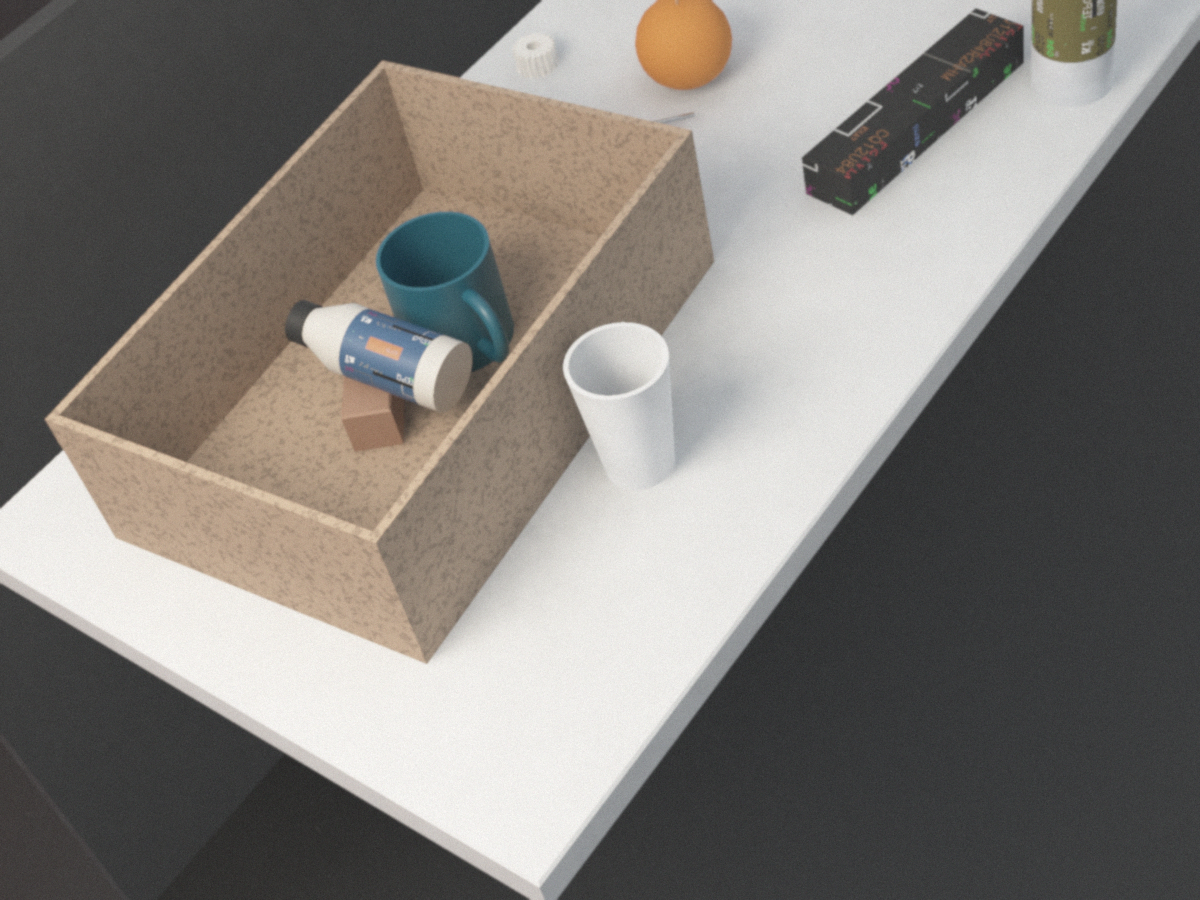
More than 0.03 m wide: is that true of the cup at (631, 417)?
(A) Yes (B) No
A
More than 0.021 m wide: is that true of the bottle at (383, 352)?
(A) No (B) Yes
B
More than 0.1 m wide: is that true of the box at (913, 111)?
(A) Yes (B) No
B
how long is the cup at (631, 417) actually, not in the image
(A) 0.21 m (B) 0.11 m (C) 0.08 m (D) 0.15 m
B
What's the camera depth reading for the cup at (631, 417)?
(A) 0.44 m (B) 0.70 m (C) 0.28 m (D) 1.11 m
D
